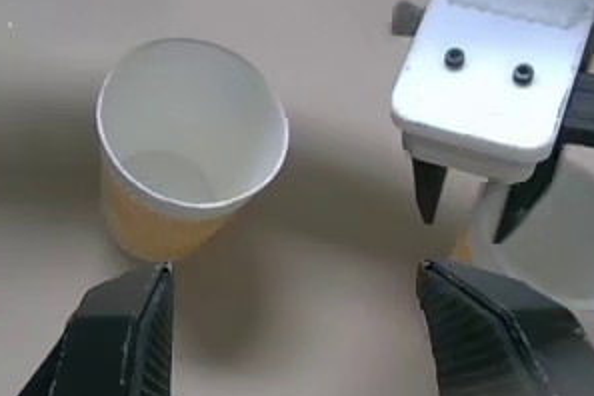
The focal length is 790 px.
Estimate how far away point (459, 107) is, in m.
0.226
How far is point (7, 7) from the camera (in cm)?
38.8
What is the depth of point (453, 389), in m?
0.090
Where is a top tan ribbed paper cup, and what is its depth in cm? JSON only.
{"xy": [195, 133], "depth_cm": 34.5}
